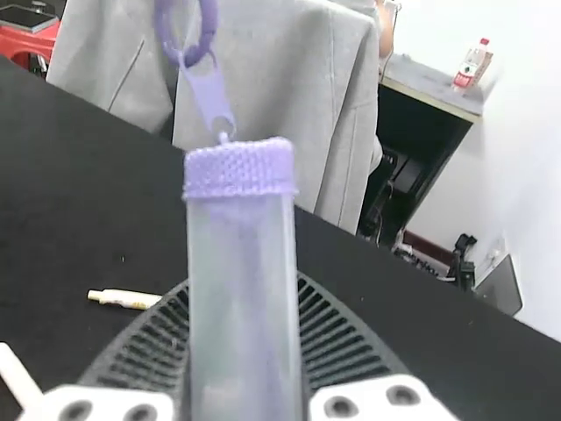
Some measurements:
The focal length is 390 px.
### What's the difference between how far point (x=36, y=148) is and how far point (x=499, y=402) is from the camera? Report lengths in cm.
6.6

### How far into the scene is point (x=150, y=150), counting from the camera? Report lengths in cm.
47.4

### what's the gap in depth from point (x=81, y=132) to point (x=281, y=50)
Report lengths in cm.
12.5

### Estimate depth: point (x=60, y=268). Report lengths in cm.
32.2

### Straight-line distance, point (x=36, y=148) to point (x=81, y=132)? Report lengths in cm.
5.7

